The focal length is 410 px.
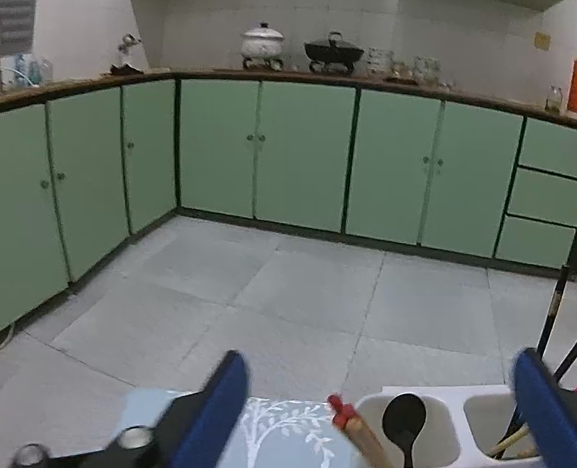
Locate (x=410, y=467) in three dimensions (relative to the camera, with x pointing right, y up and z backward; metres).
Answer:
(0.086, -0.182, -0.268)

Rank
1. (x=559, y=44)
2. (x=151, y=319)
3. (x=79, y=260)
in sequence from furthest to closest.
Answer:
(x=559, y=44)
(x=79, y=260)
(x=151, y=319)

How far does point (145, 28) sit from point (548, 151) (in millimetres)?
2415

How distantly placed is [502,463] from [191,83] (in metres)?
2.07

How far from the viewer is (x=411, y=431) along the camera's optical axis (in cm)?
27.7

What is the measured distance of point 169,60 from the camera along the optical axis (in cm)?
251.8

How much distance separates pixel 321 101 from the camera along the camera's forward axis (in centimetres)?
176.3

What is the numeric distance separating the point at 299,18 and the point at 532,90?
4.573 feet

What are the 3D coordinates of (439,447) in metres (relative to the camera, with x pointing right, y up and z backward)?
(0.106, -0.161, -0.259)

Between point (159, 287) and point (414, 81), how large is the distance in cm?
141.9

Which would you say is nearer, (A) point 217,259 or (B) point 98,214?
(B) point 98,214

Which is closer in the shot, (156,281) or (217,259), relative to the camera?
(156,281)

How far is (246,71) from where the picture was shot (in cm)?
189.1

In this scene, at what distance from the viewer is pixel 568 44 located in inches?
65.61

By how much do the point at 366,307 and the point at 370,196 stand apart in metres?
0.58

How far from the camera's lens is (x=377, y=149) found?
1.76 meters

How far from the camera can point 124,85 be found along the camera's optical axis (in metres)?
1.59

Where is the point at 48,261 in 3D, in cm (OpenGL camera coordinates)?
(-91.4, -9.4, -134.1)

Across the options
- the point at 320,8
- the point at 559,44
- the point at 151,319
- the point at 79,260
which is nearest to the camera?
the point at 151,319

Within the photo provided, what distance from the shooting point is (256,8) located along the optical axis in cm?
221.0

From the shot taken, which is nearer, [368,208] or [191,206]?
[368,208]

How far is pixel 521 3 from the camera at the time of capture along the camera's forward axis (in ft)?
5.38

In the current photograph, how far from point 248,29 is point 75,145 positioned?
1373 millimetres
